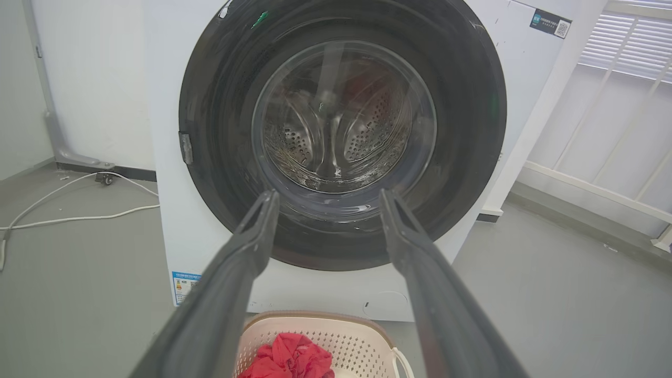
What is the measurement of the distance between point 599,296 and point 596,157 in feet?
2.671

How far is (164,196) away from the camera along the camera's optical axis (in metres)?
0.456

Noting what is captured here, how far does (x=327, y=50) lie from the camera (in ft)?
1.241

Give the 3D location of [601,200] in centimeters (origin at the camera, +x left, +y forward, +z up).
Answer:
(-150.8, 138.7, -10.9)

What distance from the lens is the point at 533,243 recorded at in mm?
1208

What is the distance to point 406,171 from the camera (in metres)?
0.496

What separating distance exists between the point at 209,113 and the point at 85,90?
935 mm

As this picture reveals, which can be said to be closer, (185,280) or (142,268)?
(185,280)

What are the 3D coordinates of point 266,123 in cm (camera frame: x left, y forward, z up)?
(11.5, 44.1, 9.9)

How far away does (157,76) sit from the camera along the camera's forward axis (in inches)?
14.39

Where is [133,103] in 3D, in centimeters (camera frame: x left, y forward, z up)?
(74.8, 93.9, 29.0)

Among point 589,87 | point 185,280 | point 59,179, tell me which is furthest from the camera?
point 589,87

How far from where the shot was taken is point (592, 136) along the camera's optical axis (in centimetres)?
133.5

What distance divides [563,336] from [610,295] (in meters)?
0.437

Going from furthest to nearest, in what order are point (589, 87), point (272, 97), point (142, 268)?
point (589, 87)
point (142, 268)
point (272, 97)

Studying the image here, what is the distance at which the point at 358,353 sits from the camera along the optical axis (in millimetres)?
539

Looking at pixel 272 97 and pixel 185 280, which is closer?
pixel 272 97

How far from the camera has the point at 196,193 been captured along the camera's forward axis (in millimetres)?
456

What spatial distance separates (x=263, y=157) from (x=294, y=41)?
0.641ft

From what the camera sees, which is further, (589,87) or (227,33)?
(589,87)

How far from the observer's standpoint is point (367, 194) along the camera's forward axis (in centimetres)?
52.3

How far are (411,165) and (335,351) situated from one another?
16.74 inches

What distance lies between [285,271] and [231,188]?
229 mm
